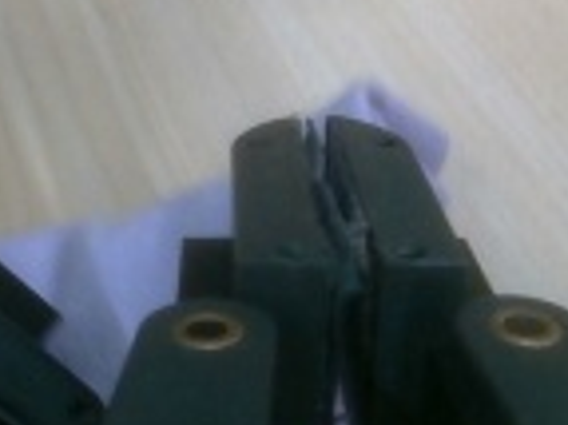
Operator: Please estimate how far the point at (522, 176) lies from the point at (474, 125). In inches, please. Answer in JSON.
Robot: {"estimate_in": 0.5}
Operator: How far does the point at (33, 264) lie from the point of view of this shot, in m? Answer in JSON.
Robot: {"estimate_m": 0.159}
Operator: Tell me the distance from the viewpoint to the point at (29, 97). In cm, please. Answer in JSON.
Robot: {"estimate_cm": 17.5}
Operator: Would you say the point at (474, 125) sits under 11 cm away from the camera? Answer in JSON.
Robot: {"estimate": false}
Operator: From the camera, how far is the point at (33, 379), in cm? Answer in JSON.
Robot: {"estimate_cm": 10.0}
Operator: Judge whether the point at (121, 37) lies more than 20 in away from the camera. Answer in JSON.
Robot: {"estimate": false}
